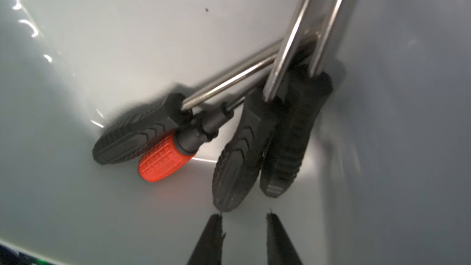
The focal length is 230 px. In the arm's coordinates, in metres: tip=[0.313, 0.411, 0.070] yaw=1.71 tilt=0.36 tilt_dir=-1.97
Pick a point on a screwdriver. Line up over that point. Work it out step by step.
Screwdriver: at (135, 132)
Going straight down, the gripper lands at: (263, 200)
Gap right in the picture ≈ -0.068 m
Gap up in the picture ≈ 0.029 m
Picture right, in the arm's axes = (cos(yaw), sin(yaw)) = (cos(1.71), sin(1.71)) = (-0.139, 0.990)
Picture up, in the arm's axes = (-sin(yaw), cos(yaw)) = (-0.990, -0.139)
Move = gap right · picture right + gap up · picture up = -0.068 · (-0.139, 0.990) + 0.029 · (-0.990, -0.139) = (-0.019, -0.071) m
Goal = tip + move = (0.313, 0.411) + (-0.019, -0.071) = (0.294, 0.340) m
Distance to move = √((-0.019)² + (-0.071)²) = 0.073 m
Lined up before moving (within 0.02 m)? 0.073 ≥ 0.02, so no
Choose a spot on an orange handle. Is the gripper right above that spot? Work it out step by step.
Orange handle: at (164, 159)
Going straight down, the gripper lands at: (263, 200)
Gap right in the picture ≈ -0.056 m
Gap up in the picture ≈ 0.014 m
Picture right, in the arm's axes = (cos(yaw), sin(yaw)) = (cos(1.71), sin(1.71)) = (-0.139, 0.990)
Picture up, in the arm's axes = (-sin(yaw), cos(yaw)) = (-0.990, -0.139)
Move = gap right · picture right + gap up · picture up = -0.056 · (-0.139, 0.990) + 0.014 · (-0.990, -0.139) = (-0.006, -0.057) m
Goal = tip + move = (0.313, 0.411) + (-0.006, -0.057) = (0.307, 0.354) m
Distance to move = √((-0.006)² + (-0.057)²) = 0.057 m
Lined up (within 0.02 m)? 0.057 ≥ 0.02, so no
